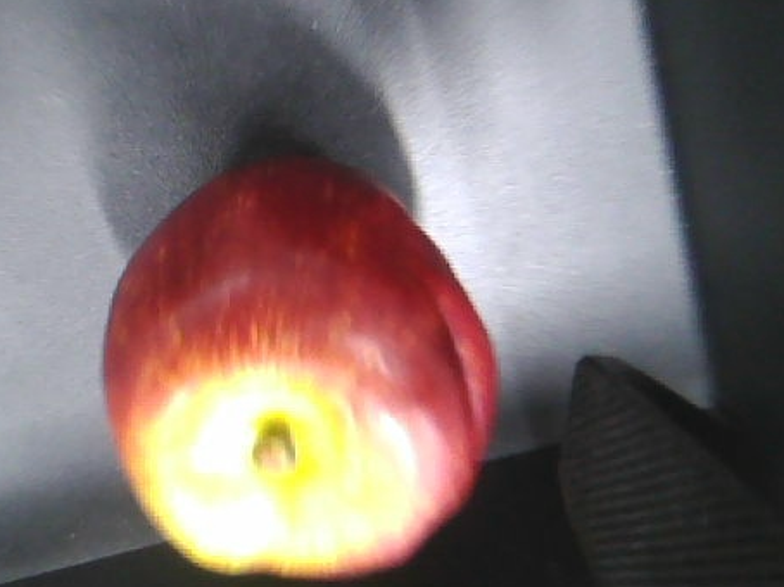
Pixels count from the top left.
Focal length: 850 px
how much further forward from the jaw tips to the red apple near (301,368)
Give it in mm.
14 millimetres.
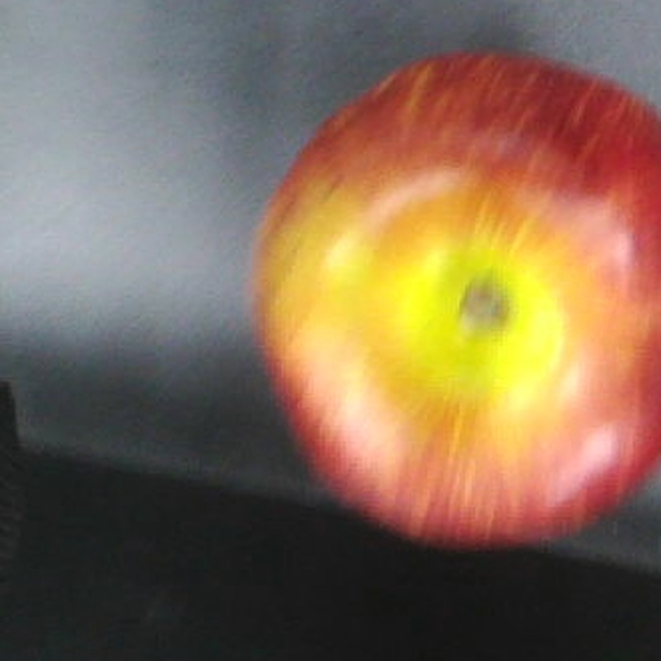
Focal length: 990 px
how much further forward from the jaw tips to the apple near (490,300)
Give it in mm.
16 millimetres.
